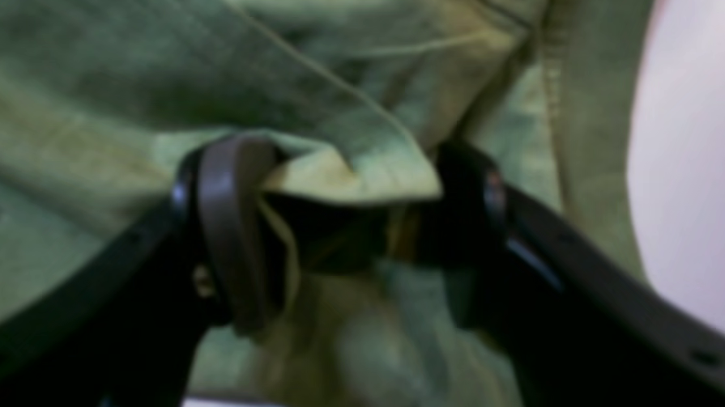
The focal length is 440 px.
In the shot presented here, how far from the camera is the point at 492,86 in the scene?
114 mm

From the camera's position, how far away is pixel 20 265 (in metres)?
0.114

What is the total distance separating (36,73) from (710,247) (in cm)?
18.0

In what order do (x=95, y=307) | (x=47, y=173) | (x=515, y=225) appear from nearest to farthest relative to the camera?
(x=95, y=307) → (x=515, y=225) → (x=47, y=173)

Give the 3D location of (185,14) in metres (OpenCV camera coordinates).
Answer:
(-0.039, -0.041, 0.097)

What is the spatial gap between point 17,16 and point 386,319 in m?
0.113

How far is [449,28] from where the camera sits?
98 mm

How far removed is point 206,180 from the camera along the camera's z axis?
7.8 centimetres

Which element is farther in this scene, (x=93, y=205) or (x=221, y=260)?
(x=93, y=205)

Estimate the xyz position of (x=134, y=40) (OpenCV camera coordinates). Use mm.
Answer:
(-52, -37, 100)

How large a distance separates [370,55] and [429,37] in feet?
0.044

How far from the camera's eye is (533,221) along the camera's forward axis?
0.083 m

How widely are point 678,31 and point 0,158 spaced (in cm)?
17.6

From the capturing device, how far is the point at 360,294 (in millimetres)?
115

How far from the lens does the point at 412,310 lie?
0.114 meters

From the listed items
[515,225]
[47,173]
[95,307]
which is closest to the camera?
[95,307]

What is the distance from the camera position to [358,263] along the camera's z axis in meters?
0.114

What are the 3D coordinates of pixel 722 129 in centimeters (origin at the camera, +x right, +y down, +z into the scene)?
(9.7, -2.0, 12.1)

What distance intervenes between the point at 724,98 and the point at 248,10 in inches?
4.96

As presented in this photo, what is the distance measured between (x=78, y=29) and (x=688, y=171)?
0.518 feet

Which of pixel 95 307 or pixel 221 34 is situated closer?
pixel 95 307

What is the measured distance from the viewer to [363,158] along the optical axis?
10.3 centimetres

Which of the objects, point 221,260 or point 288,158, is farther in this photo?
point 288,158
